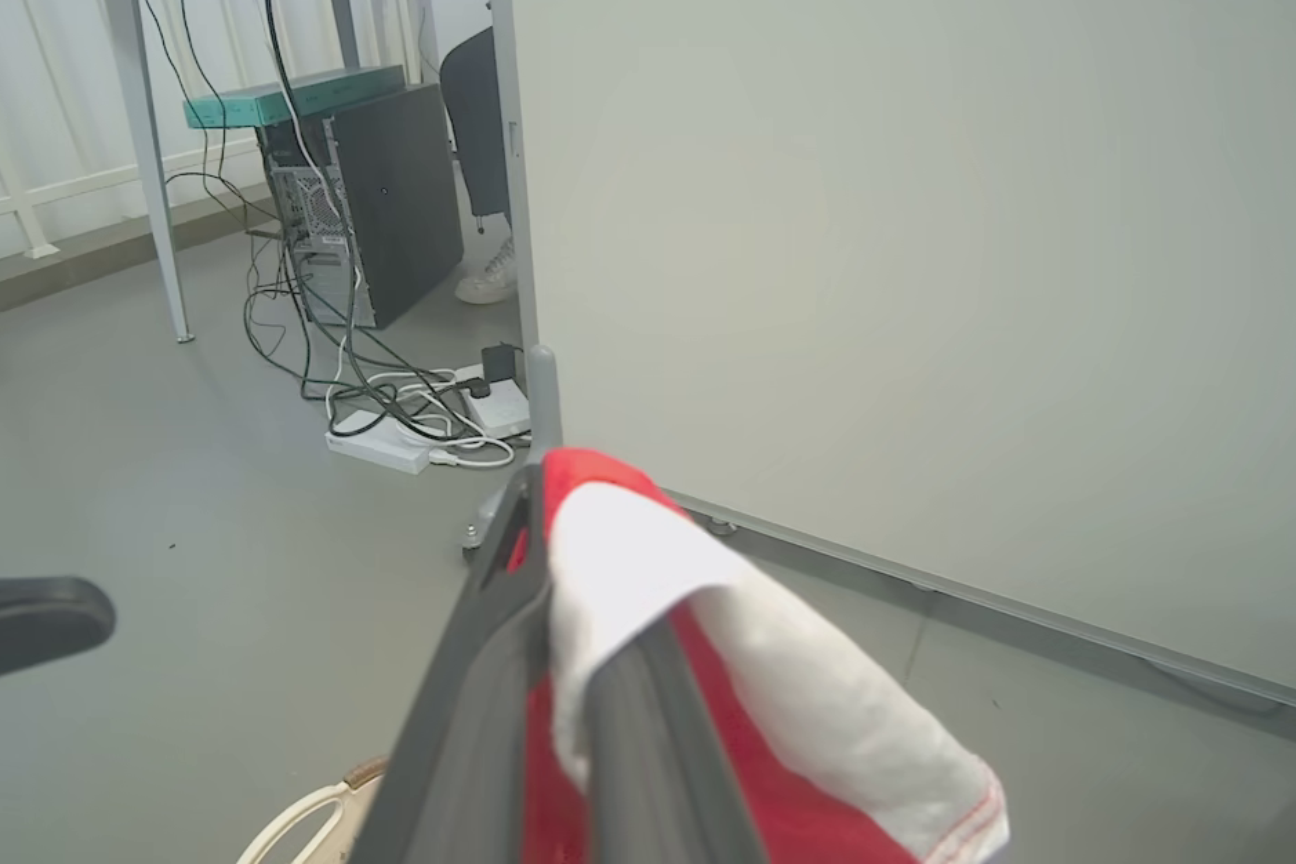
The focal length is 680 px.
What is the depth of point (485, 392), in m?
1.226
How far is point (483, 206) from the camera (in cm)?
156.4
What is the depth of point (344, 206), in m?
1.422
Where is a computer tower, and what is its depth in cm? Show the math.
Location: (376, 141)
Edges: (348, 105), (391, 321)
Apparent span = sqrt((391 - 348)^2 + (321 - 105)^2) = 220 px
True span ≈ 47.0 cm
Depth = focal length * true span / apparent span = 680 * 47.0 / 220 = 145.3 cm
